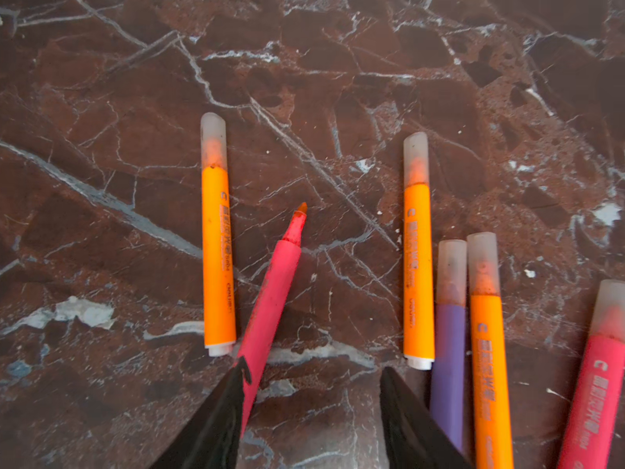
To push the translucent pen cap near 213,122 away from the translucent pale cap near 481,241, which side of the translucent pen cap near 213,122 does my hand go on, right or left, from the camera's view?
right
If the picture were mirrored horizontally, on which side of the translucent pale cap near 481,241 would the translucent pen cap near 213,122 show up, left or right?
right
